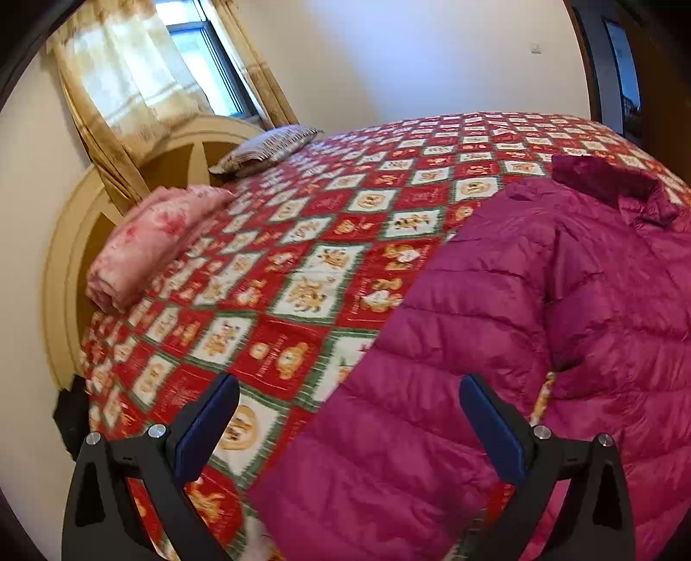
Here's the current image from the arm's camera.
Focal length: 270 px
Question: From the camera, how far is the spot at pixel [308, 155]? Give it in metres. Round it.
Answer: 1.09 metres

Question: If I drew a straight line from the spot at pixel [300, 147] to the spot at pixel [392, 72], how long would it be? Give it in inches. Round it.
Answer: 38 inches

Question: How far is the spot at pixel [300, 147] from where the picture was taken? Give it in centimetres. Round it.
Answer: 129 centimetres

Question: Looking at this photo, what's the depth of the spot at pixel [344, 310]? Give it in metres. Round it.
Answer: 0.29 metres

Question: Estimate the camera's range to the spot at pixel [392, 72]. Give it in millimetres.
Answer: 1374 millimetres

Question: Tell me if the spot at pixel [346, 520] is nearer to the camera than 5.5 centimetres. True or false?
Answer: False

